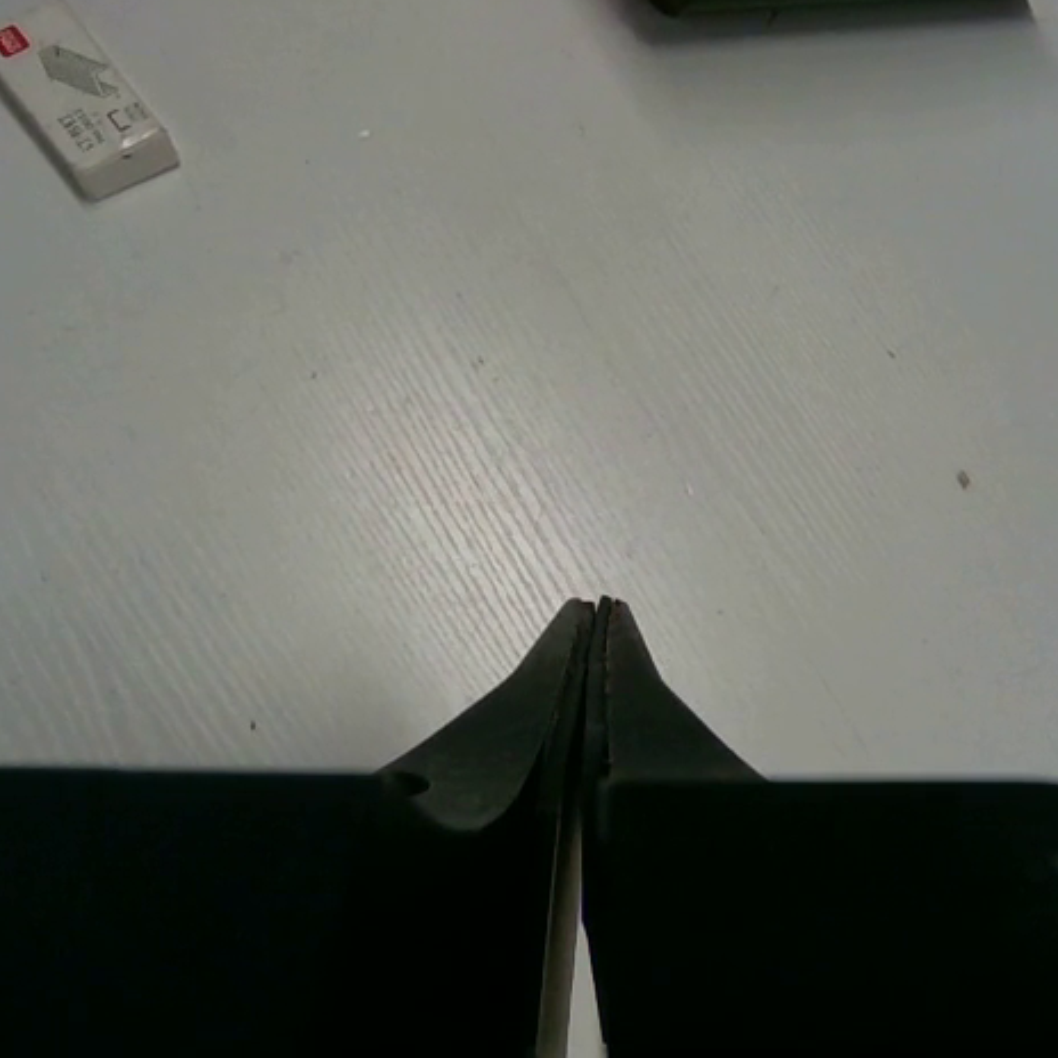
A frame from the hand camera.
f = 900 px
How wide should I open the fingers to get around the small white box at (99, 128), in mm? ~30 millimetres.
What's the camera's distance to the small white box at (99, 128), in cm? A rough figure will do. ~27 centimetres.
